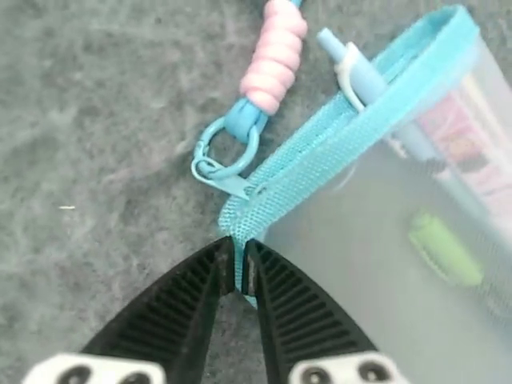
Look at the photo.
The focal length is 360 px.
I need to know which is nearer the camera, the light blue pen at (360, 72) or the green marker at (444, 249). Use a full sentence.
Of the two, the light blue pen at (360, 72) and the green marker at (444, 249), the one nearest the camera is the light blue pen.
